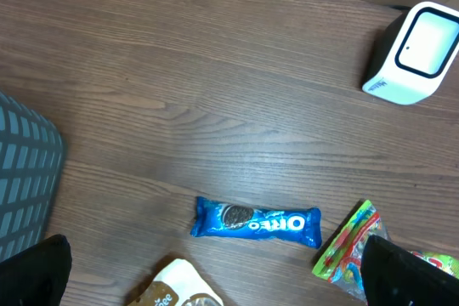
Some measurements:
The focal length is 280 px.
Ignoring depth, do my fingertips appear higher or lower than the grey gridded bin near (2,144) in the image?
lower
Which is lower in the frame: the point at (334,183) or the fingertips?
the fingertips
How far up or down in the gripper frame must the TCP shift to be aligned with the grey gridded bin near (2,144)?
down: 2.7 cm
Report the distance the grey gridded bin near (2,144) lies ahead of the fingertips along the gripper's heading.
approximately 14.8 cm
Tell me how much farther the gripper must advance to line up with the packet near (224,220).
approximately 24.3 cm
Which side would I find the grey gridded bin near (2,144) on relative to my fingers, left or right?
left
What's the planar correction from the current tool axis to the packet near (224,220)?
right: 1.8 cm, then down: 18.8 cm
